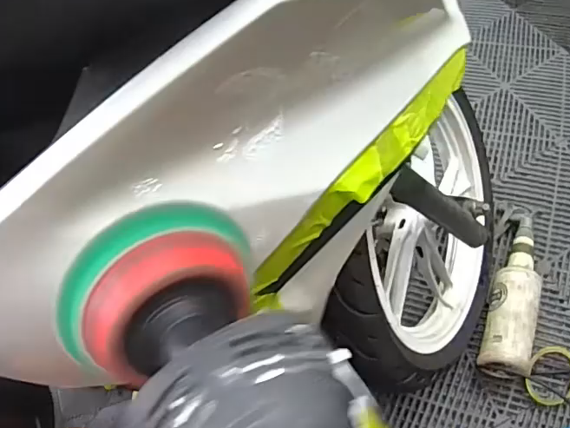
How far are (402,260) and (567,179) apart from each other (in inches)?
18.89

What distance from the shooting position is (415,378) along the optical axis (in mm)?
643

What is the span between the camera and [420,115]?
0.271m

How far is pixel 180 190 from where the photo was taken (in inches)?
8.12

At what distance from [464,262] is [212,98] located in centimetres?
73.3

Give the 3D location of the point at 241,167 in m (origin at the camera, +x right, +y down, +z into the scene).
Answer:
(-0.018, -0.019, 0.218)

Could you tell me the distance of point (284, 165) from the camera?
22.8 centimetres

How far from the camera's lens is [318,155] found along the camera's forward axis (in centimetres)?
23.6

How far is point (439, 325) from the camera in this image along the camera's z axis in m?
0.738

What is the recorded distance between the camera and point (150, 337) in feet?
0.627

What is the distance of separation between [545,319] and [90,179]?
83.0 cm

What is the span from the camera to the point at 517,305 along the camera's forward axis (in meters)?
0.747

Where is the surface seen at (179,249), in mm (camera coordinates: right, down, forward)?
(-40, 13, 198)

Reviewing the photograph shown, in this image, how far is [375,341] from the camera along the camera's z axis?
0.571 metres

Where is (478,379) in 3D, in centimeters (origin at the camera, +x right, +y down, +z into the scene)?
(31.9, 25.7, 78.9)
